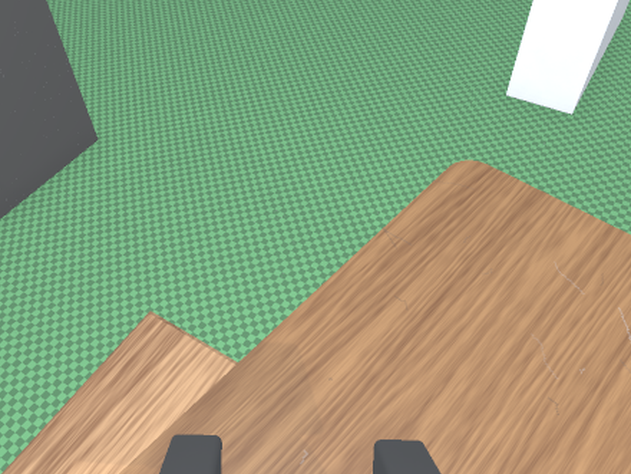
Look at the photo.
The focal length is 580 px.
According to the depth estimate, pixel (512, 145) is 1.66 m from the camera.
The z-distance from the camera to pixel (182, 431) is 0.21 m.
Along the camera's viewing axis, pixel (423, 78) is 1.88 m out.
